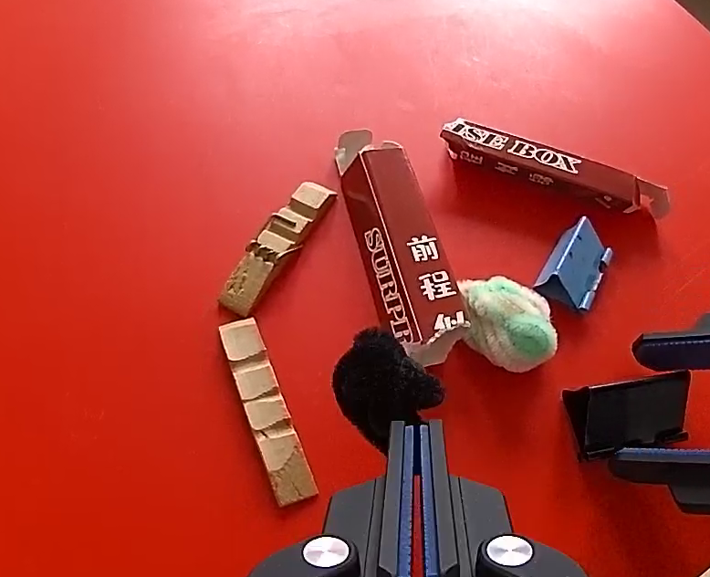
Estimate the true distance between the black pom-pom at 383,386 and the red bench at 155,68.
~20.2 cm

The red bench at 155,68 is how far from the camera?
~24.1 cm

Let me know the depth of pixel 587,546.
~14.3 cm

